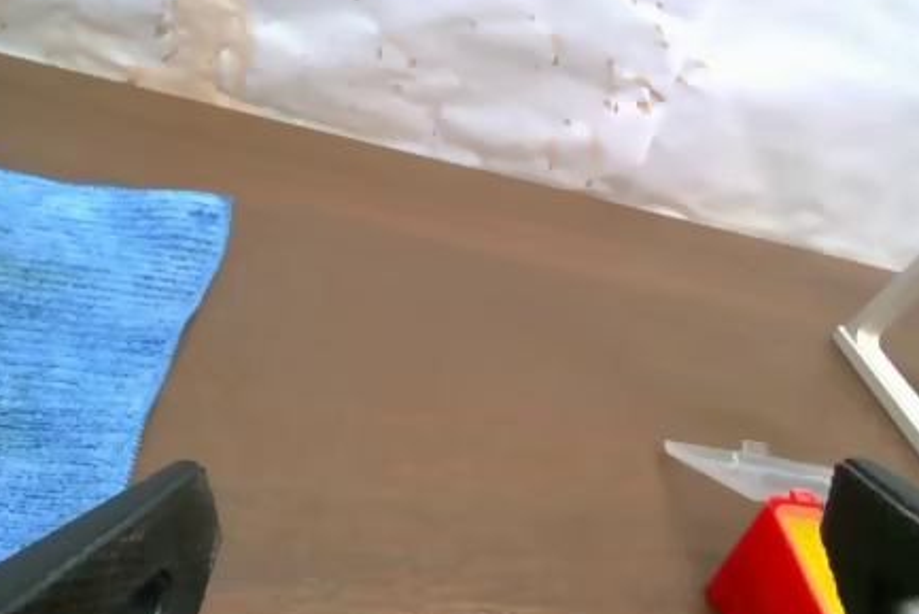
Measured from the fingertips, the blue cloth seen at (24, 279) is 332 mm away.
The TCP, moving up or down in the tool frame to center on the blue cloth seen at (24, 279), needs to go 87 mm down.
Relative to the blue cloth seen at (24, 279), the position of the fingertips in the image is lower.
